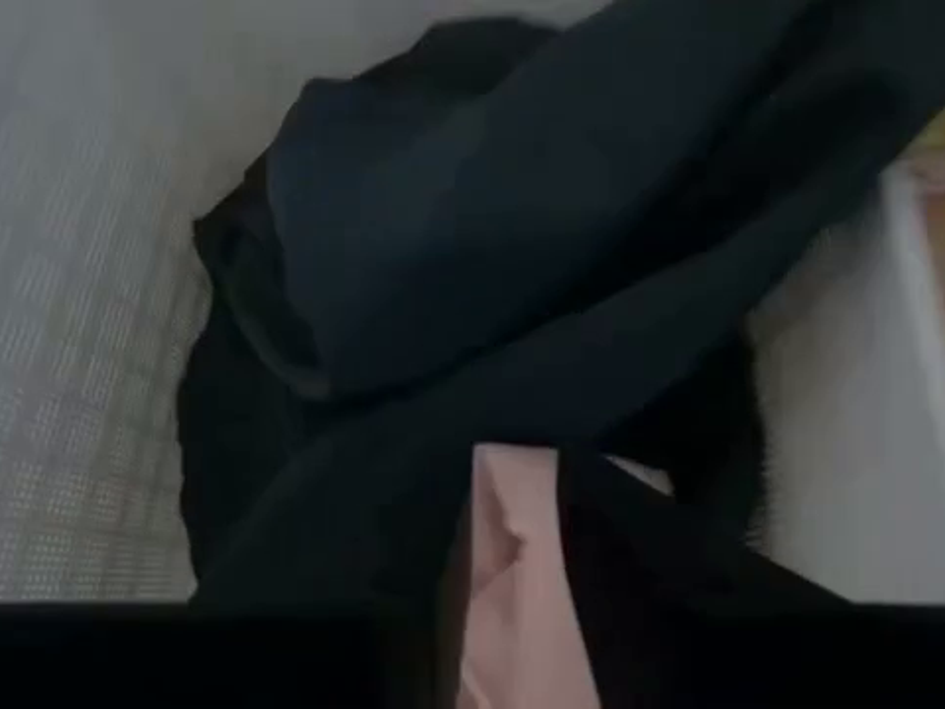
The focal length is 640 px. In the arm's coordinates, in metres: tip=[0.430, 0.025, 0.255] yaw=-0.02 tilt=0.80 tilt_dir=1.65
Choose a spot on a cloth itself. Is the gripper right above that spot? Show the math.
Cloth itself: pixel (526, 666)
Going straight down, the gripper lands at: (525, 555)
Error right in the picture ≈ 0.000 m
Error up in the picture ≈ -0.030 m
Picture right, in the arm's axes = (cos(yaw), sin(yaw)) = (cos(-0.02), sin(-0.02)) = (1.000, -0.020)
Picture up, in the arm's axes = (-sin(yaw), cos(yaw)) = (0.020, 1.000)
Move = error right · picture right + error up · picture up = 0.000 · (1.000, -0.020) + (-0.030) · (0.020, 1.000) = (-0.001, -0.030) m
Goal = tip + move = (0.430, 0.025) + (-0.001, -0.030) = (0.429, -0.005) m
Length of the move = √((-0.001)² + (-0.030)²) = 0.030 m
Lined up (within 0.02 m)? 0.030 ≥ 0.02, so no
